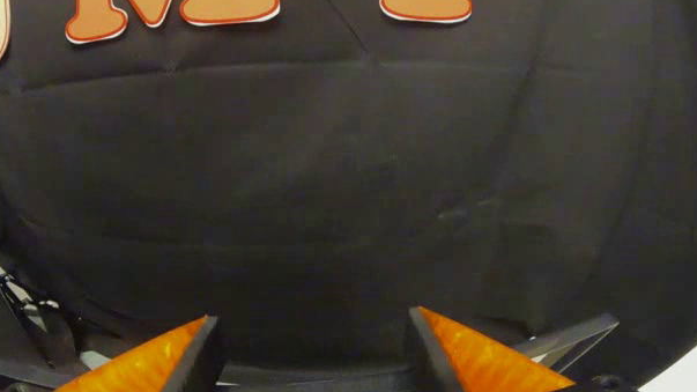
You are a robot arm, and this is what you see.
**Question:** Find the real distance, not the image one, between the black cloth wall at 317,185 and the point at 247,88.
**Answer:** 23.7 centimeters.

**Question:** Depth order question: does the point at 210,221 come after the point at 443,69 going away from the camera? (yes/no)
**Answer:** Yes.

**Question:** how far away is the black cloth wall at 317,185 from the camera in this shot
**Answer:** 69.5 centimeters.

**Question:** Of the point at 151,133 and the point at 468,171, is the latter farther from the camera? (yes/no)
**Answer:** Yes.

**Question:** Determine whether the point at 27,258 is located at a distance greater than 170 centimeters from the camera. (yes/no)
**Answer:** No.

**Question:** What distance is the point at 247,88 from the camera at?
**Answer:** 58.3 centimeters.

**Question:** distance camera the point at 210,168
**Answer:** 65.2 centimeters.

